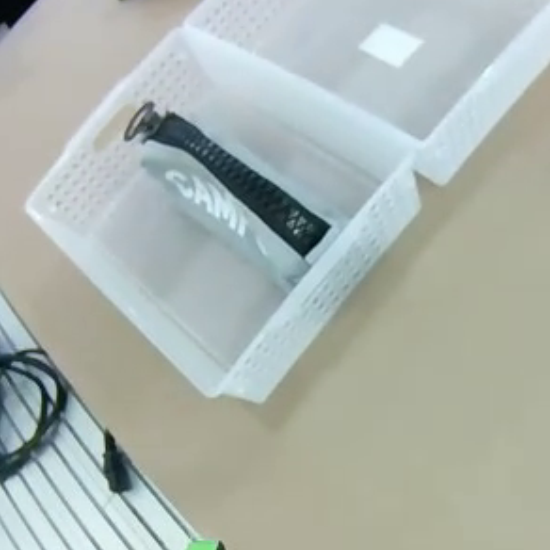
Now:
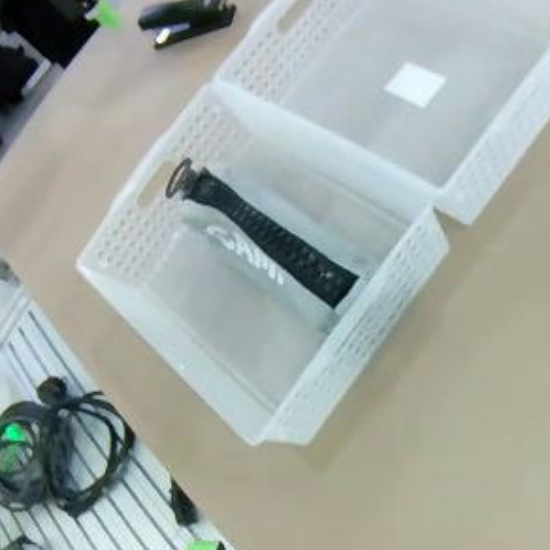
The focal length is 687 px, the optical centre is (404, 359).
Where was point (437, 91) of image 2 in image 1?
[414, 52]
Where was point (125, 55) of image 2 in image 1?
[87, 3]
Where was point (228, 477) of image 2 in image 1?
[175, 435]
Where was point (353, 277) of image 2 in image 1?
[325, 226]
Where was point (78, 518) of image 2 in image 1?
[4, 483]
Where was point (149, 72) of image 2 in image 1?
[111, 21]
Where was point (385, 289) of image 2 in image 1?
[355, 242]
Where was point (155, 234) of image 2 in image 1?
[107, 181]
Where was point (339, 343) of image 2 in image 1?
[305, 296]
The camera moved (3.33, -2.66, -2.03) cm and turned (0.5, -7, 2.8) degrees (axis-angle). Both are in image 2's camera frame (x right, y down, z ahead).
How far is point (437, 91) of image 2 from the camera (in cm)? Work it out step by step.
Same point in image 1: (414, 52)
Lens distortion: too large to triangulate
Estimated depth ≈ 57.8 cm
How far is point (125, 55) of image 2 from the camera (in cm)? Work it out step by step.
Same point in image 1: (87, 3)
Lens distortion: too large to triangulate
Estimated depth ≈ 79.7 cm
